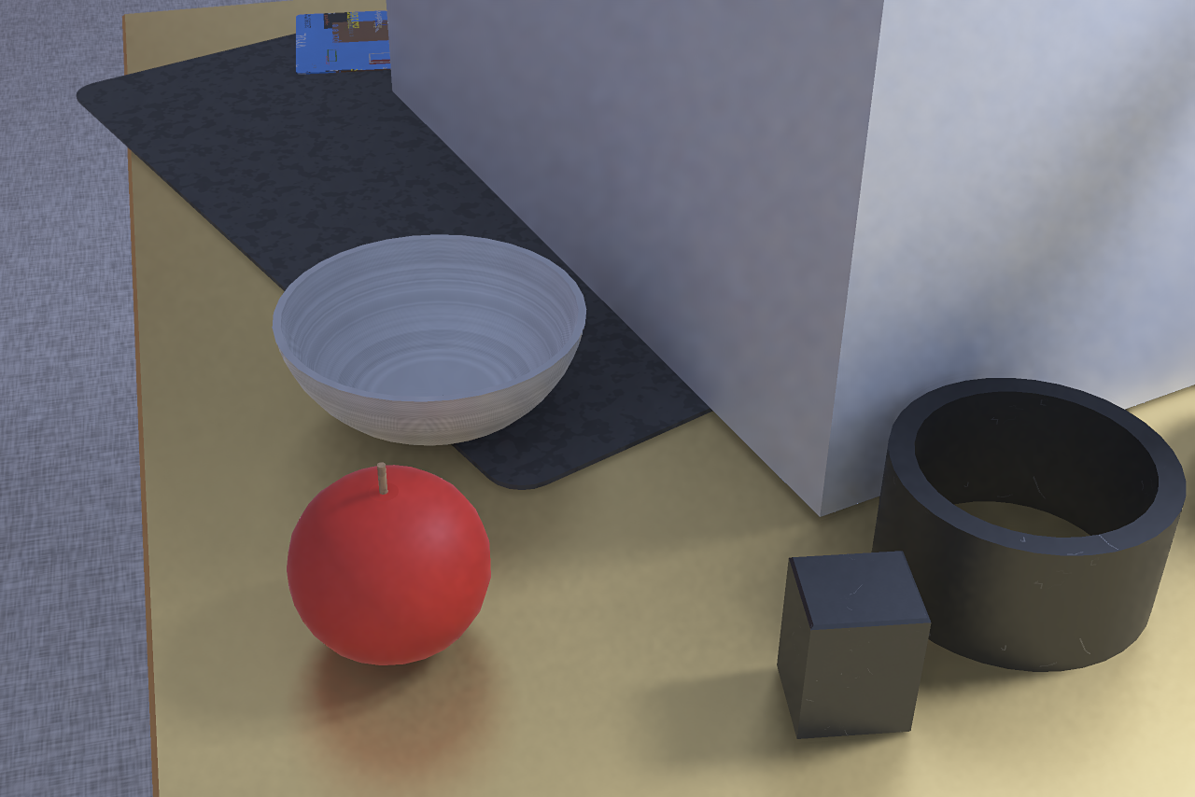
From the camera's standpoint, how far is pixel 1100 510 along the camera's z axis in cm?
52.7

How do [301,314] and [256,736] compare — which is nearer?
[256,736]

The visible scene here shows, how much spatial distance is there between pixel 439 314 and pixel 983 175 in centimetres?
23.0

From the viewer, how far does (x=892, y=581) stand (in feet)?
1.462

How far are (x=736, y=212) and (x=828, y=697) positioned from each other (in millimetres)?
176

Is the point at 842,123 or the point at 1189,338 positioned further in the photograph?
the point at 1189,338

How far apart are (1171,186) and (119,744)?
1.221 meters

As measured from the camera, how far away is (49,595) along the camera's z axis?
1.646 meters

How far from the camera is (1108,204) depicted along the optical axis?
1.718ft

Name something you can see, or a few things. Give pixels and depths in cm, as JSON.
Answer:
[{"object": "card", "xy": [342, 42], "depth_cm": 87.6}, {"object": "bowl", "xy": [430, 335], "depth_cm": 61.5}]

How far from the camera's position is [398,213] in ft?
2.342

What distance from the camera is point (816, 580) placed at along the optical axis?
0.445 metres

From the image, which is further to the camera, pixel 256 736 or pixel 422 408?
pixel 422 408

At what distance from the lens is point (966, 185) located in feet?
1.591

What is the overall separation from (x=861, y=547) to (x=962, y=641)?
57mm

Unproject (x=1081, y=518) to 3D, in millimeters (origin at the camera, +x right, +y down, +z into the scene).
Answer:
(168, 42, 536)

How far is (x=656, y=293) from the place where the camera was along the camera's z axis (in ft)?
1.987

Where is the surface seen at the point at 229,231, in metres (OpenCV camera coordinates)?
(-0.167, -0.076, 0.698)
